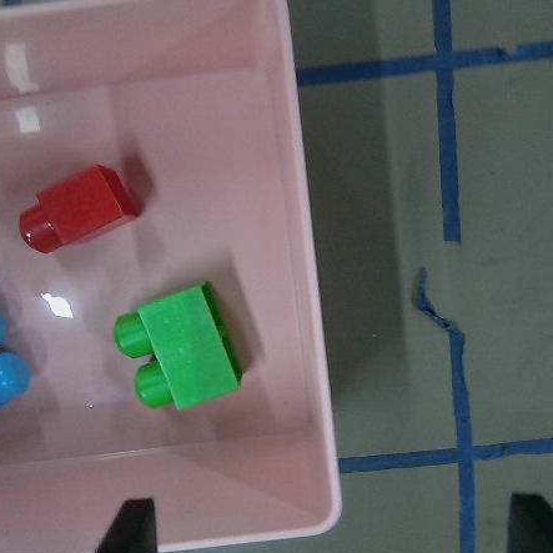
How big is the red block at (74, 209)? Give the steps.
Physical size ≈ 6.0 cm
Endpoints: (22, 236), (122, 186)
Size in pixels = sqrt((122 - 22)^2 + (236 - 186)^2) = 112 px
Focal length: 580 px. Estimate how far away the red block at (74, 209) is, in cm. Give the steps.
Depth = focal length * physical size / size in pixels = 580 * 6.0 / 112 = 31.1 cm
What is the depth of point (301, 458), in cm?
32.7
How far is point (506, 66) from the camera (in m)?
0.331
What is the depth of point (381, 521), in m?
0.373
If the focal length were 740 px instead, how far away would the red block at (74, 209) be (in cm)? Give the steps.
Depth = focal length * physical size / size in pixels = 740 * 6.0 / 112 = 39.6 cm
